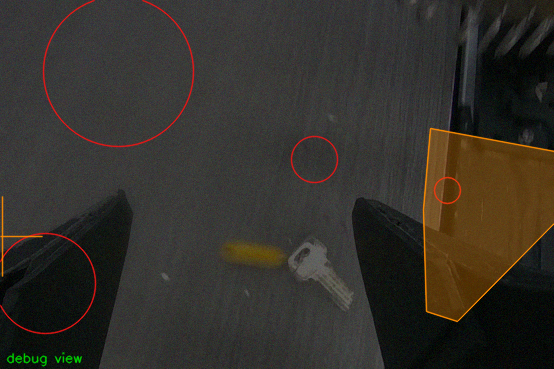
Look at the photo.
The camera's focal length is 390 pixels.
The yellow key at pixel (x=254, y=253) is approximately 17 mm in width.
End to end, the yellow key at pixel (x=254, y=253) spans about 50 mm.
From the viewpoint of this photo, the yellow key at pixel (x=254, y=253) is 288 mm away.
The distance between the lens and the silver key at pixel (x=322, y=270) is 285 mm.
